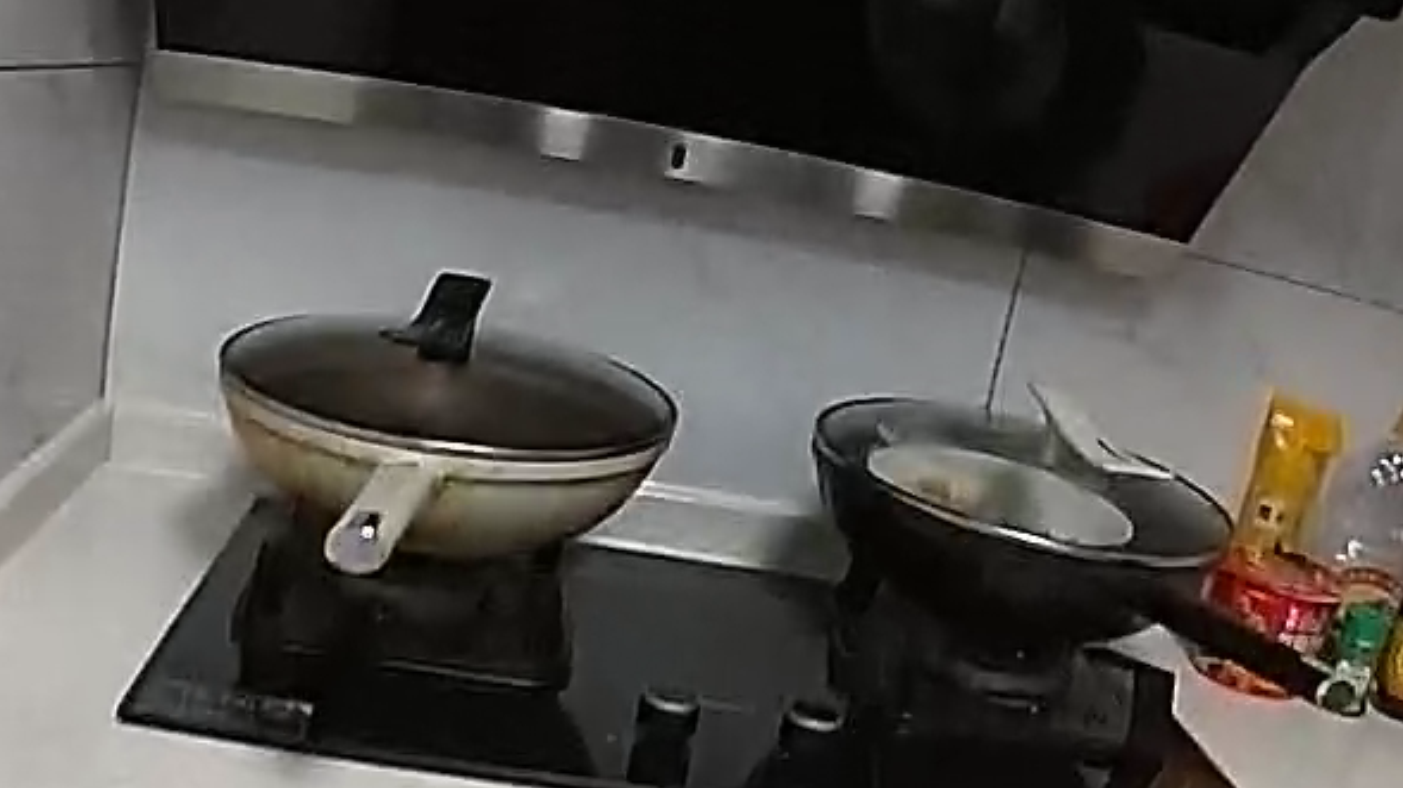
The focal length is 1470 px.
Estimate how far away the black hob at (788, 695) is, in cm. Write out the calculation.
Actual size ≈ 74.2 cm
Edges: (183, 613), (1200, 751)
Size in the image = √((1200 - 183)² + (751 - 613)²) = 1026 px
Depth = focal length · actual size / size in the image = 1470 · 74.2 / 1026 = 106.3 cm
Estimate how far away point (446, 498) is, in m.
0.875
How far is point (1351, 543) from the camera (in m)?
1.356
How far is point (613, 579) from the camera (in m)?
1.188
